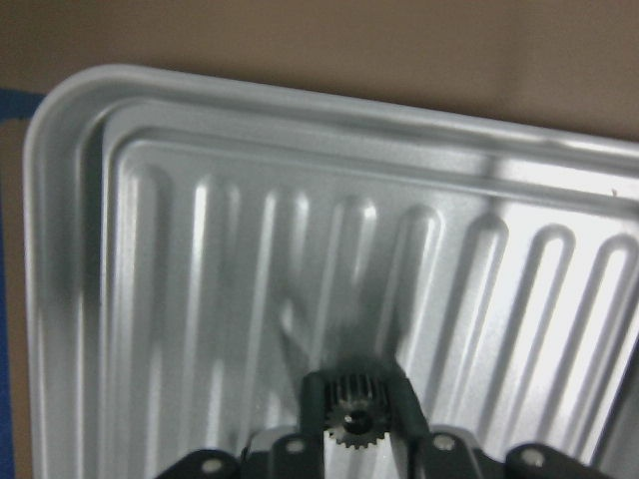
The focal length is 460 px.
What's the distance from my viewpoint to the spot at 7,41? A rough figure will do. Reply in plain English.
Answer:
Approximately 12 cm.
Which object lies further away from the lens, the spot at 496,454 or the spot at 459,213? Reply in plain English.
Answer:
The spot at 496,454, by depth.
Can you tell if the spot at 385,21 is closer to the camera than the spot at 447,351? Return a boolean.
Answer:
true
